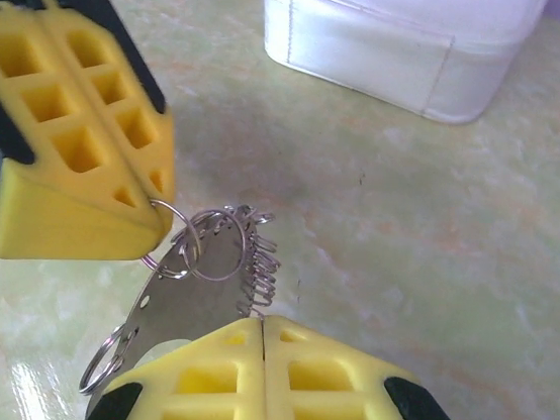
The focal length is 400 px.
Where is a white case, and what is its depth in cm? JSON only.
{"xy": [417, 25], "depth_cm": 33.8}
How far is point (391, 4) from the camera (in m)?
0.354
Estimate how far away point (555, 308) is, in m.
0.278
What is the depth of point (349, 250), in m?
0.311
